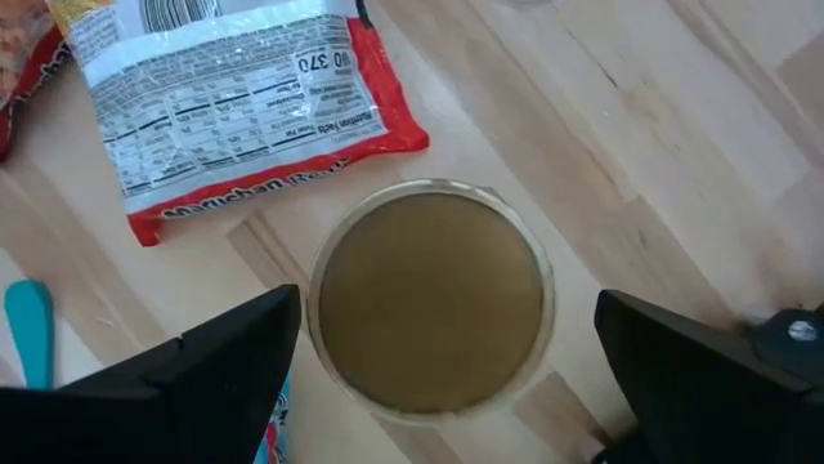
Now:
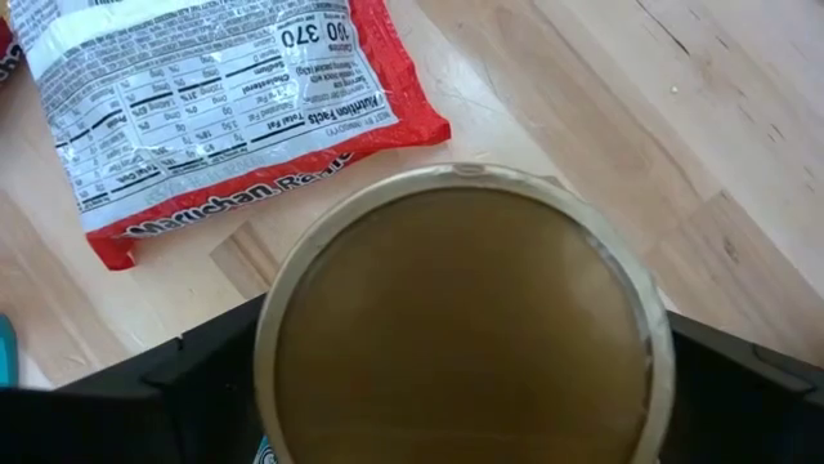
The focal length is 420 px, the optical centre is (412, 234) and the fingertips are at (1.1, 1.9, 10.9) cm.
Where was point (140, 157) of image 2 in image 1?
[181, 155]
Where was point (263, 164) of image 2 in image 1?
[279, 163]
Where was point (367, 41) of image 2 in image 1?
[364, 66]
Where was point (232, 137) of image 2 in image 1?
[257, 141]
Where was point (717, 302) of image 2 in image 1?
[631, 281]
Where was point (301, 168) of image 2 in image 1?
[309, 167]
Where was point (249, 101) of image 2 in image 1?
[271, 113]
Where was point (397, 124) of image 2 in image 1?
[386, 134]
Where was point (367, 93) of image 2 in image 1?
[363, 108]
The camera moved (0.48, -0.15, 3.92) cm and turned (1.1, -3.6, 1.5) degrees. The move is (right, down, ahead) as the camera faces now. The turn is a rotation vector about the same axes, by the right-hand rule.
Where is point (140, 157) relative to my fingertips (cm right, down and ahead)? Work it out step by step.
Match in image 1: (181, 155)
Lens distortion: small
Without the rotation = (181, 155) rotated by (-1.1, 3.6, -1.5) degrees = (213, 171)
Disparity in x = 213 - 140 = 73 px
Pixels from centre = 213 - 412 = -199 px
Depth = (focal length * move right - pixels from centre * move ahead) / disparity = (420 * 0.48 - (-199) * 3.92) / 73 = (201.6 - (-780.08)) / 73 = 981.68 / 73 = 13.4 cm
Right of the camera = (x - centre x) * depth / focal length = (140 - 412) * 13.4 / 420 = -8.7 cm
Down from the camera = (y - centre y) * depth / focal length = (157 - 234) * 13.4 / 420 = -2.5 cm
From the fingertips = (right, down, depth) - fingertips = (-8.7, -2.5, 13.4) - (1.1, 1.9, 10.9) = (-9.8, -4.4, 2.5) cm
Between the fingers? no
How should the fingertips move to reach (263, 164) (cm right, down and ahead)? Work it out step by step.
Match in image 1: (279, 163)
Lens distortion: small
Without the rotation = (279, 163) rotated by (-1.1, 3.6, -1.5) degrees = (306, 176)
Disparity in x = 306 - 263 = 43 px
Pixels from centre = 306 - 412 = -106 px
Depth = (focal length * move right - pixels from centre * move ahead) / disparity = (420 * 0.48 - (-106) * 3.92) / 43 = (201.6 - (-415.52)) / 43 = 617.12 / 43 = 14.4 cm
Right of the camera = (x - centre x) * depth / focal length = (263 - 412) * 14.4 / 420 = -5.1 cm
Down from the camera = (y - centre y) * depth / focal length = (164 - 234) * 14.4 / 420 = -2.4 cm
From the fingertips = (right, down, depth) - fingertips = (-5.1, -2.4, 14.4) - (1.1, 1.9, 10.9) = (-6.2, -4.3, 3.5) cm
Between the fingers? no
